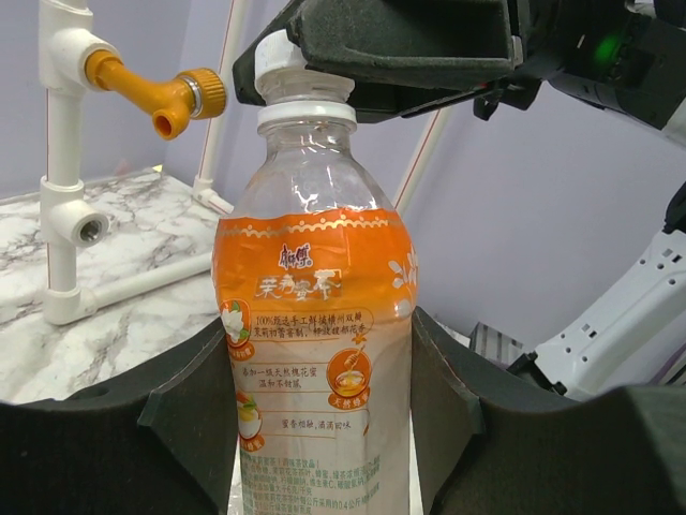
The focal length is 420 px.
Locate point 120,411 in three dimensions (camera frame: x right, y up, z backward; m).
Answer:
(-0.034, -0.022, -0.063)

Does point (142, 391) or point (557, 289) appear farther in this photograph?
point (557, 289)

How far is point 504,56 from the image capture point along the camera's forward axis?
5.61 inches

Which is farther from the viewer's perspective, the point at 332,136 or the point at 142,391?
the point at 332,136

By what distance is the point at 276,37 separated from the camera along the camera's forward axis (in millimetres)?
114

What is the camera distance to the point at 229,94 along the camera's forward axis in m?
0.80

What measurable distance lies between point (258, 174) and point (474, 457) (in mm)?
91

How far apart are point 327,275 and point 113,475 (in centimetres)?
5.9

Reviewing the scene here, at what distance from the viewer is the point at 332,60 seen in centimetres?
11.2

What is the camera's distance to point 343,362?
107 mm

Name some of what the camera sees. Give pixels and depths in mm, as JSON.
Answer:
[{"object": "orange label", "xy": [312, 323], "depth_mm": 105}]

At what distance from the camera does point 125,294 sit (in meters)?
0.53

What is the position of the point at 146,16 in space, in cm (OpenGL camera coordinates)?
(-33.9, 41.6, -70.2)

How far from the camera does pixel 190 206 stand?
802mm

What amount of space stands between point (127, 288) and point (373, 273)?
0.51 m

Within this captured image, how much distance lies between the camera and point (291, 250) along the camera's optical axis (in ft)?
0.35

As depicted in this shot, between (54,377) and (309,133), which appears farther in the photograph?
(54,377)

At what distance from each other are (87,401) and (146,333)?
1.589 ft
